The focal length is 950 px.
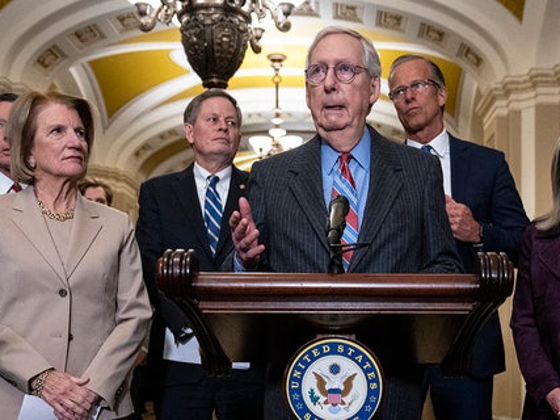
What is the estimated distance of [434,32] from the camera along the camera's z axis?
10.1 m

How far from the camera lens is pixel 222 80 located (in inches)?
211

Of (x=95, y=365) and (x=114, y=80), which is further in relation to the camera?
(x=114, y=80)

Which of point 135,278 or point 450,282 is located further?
point 135,278

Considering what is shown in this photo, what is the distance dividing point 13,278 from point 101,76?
11.4 meters

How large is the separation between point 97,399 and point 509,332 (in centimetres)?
712

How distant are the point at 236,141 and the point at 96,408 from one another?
124 cm

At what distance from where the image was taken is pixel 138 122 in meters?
15.0

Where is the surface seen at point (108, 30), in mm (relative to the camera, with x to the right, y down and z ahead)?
(-1894, -1976, 10547)

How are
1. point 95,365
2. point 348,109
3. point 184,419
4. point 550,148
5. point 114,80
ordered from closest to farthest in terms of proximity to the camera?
point 348,109 → point 95,365 → point 184,419 → point 550,148 → point 114,80

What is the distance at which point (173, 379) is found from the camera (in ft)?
9.79

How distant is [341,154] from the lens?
6.58ft

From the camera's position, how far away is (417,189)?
1.95 m

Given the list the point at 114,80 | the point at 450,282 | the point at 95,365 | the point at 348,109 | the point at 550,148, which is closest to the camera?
the point at 450,282

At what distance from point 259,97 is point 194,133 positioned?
11.3m

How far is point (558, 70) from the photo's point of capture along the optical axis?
853 centimetres

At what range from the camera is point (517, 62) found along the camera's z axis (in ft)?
29.3

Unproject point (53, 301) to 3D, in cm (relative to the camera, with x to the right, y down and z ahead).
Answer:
(-58, 23, 244)

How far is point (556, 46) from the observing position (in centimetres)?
865

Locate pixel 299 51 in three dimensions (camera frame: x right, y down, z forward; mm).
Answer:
(255, -2040, 12206)

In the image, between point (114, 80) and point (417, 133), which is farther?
point (114, 80)

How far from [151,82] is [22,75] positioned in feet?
12.9

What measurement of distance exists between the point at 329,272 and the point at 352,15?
8.90 metres
